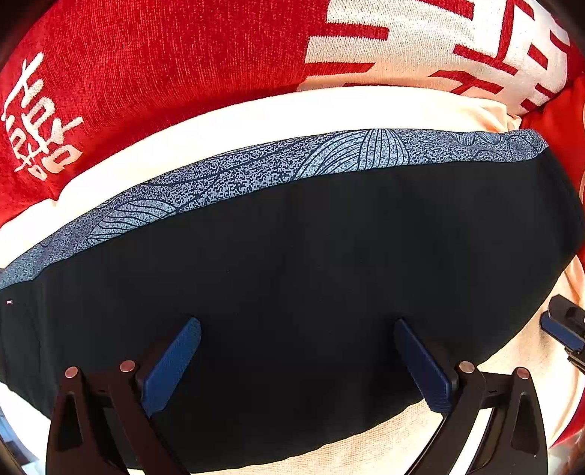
**Question:** Is the point at (389, 340) further back in the scene than the point at (148, 241)?
**Answer:** no

**Question:** Depth estimate for the point at (361, 319), please. (in cm) Round it. Leave out the unit.
**Answer:** 11

**Question:** What's the length of the vector from the point at (471, 209) to the point at (97, 238) (cm)? Round it. Leave out the unit.
**Answer:** 28

**Question:** Kindly provide the distance between the point at (389, 340) and the point at (361, 319). (in cm) Round it. Leave out the unit.
**Answer:** 2

**Question:** Give the 3D distance separating the point at (318, 308) and the point at (148, 241). (in cm) Round it. Leave out the unit.
**Answer:** 11

**Question:** What distance is the point at (318, 308) from the camera at (cm)? Round it. Leave out the unit.
**Answer:** 12

